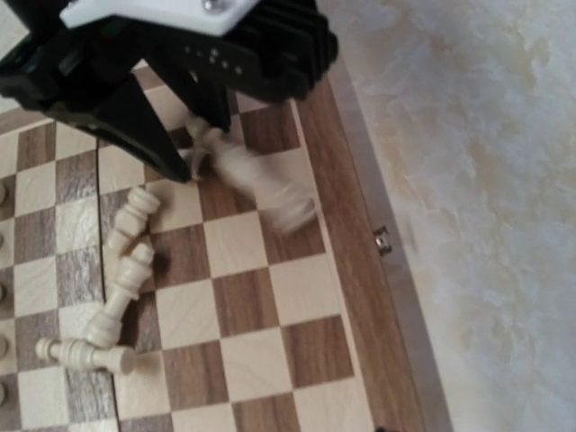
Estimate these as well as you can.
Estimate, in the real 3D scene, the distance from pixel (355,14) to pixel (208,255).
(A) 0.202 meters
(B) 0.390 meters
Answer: (A)
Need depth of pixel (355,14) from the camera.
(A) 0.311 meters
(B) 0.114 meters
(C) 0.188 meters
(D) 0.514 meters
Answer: (A)
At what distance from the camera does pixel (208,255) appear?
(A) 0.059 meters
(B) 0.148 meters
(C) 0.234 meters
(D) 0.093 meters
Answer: (C)
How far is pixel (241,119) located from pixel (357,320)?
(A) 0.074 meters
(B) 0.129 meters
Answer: (B)
